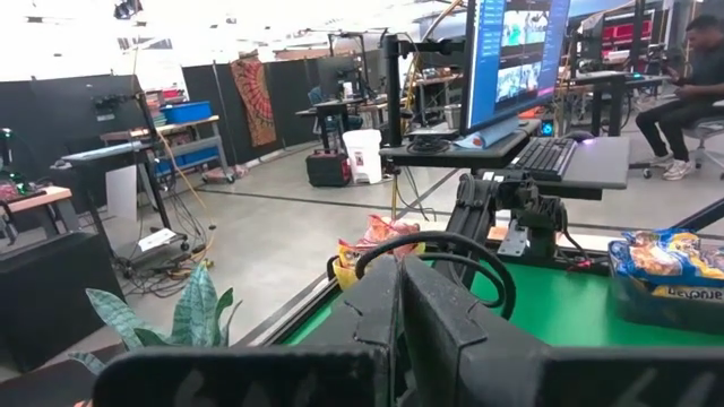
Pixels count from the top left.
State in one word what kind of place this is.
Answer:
Workshop
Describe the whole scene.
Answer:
A dark gripper reaches out over a green work surface, with snack packets on either side and a monitor and keyboard mounted behind it. Beyond that is a large, cluttered room with desks, cables, dark partitions and a patterned hanging cloth. A person in dark clothes is sitting at the far right.
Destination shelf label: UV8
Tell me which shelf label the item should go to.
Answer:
The item should go to the shelf labelled UV8.
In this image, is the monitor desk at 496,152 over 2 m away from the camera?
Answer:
no
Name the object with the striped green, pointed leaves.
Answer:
A potted plant
